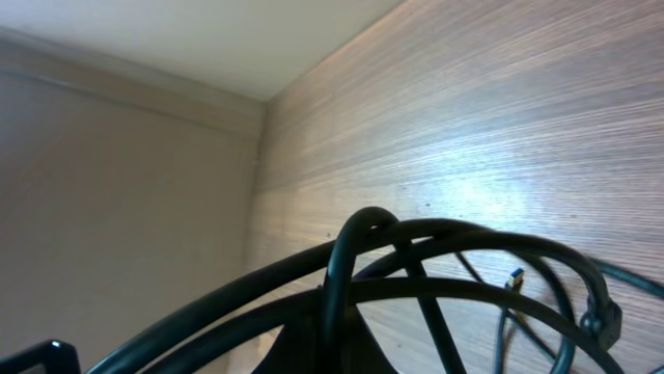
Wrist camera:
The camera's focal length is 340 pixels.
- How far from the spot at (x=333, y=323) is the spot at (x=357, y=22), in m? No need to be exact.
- It's about 0.60 m.
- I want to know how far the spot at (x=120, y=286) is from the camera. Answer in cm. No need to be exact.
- Approximately 81 cm.
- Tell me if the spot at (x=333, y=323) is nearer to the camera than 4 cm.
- Nope
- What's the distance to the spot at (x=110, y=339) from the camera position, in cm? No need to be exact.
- Its depth is about 80 cm.
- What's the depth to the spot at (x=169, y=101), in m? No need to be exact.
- I'd estimate 0.88 m.
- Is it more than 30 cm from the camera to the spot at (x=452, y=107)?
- Yep
